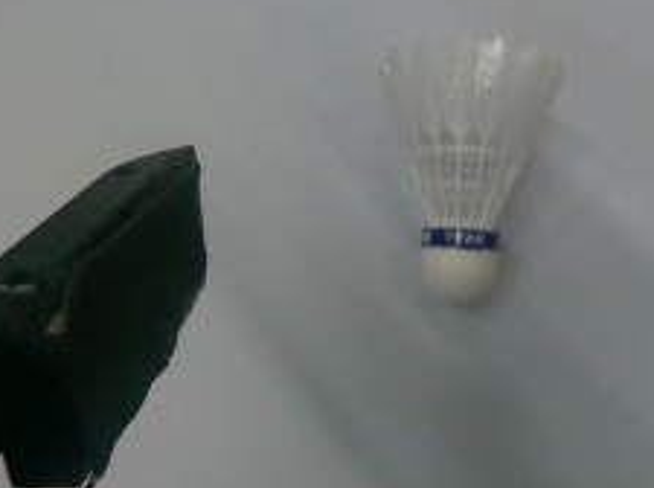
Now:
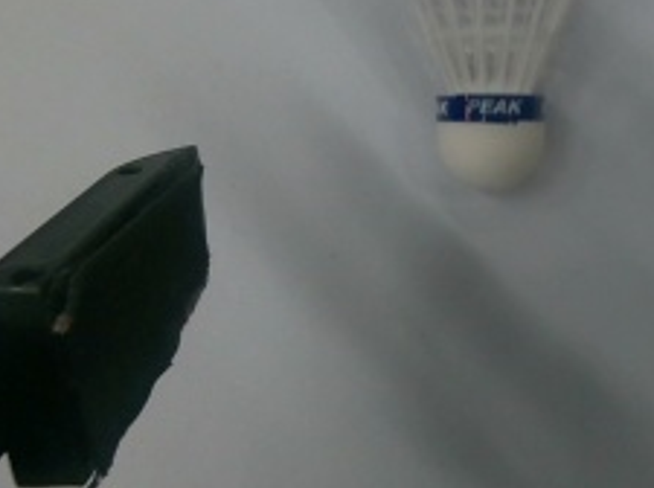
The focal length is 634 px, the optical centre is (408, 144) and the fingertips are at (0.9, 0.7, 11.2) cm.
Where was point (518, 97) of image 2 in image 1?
[483, 232]
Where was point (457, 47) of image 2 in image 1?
[440, 194]
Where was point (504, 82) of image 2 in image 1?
[473, 221]
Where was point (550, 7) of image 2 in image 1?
[507, 170]
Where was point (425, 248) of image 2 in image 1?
[404, 347]
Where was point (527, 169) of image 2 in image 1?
[487, 288]
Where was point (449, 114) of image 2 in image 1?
[431, 241]
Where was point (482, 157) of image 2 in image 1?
[453, 274]
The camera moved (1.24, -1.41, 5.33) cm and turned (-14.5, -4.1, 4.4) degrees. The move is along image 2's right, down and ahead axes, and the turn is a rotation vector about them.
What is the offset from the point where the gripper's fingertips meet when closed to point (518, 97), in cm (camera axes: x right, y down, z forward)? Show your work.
In image 1: (483, 232)
Lens distortion: small
Corrected for the turn = (483, 232) rotated by (14.5, 4.1, -4.4) degrees = (530, 63)
Parallax in y = 63 - 97 = -34 px
Pixels from centre = 63 - 144 = -81 px
Depth = (focal length · move down - pixels from centre · move ahead) / parallax = (634 · (-1.41) - (-81) · 5.33) / (-34) = (-893.94 - (-431.73)) / (-34) = -462.21 / (-34) = 13.6 cm
Right of the camera = (x - centre x) · depth / focal length = (518 - 408) · 13.6 / 634 = 2.4 cm
Down from the camera = (y - centre y) · depth / focal length = (97 - 144) · 13.6 / 634 = -1.0 cm
Offset = (right, down, depth) - fingertips = (2.4, -1.0, 13.6) - (0.9, 0.7, 11.2) = (1.5, -1.7, 2.4) cm
Is that point where the fingertips would close? no
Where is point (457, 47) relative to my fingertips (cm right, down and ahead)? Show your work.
In image 1: (440, 194)
Lens distortion: small
Corrected for the turn = (440, 194) rotated by (14.5, 4.1, -4.4) degrees = (484, 28)
Parallax in x = 484 - 457 = 27 px
Pixels from centre = 484 - 408 = 76 px
Depth = (focal length · move right - pixels from centre · move ahead) / parallax = (634 · 1.24 - 76 · 5.33) / 27 = (786.16 - 405.08) / 27 = 381.08 / 27 = 14.1 cm
Right of the camera = (x - centre x) · depth / focal length = (457 - 408) · 14.1 / 634 = 1.1 cm
Down from the camera = (y - centre y) · depth / focal length = (47 - 144) · 14.1 / 634 = -2.2 cm
Offset = (right, down, depth) - fingertips = (1.1, -2.2, 14.1) - (0.9, 0.7, 11.2) = (0.2, -2.9, 2.9) cm
Is that point where the fingertips would close? no
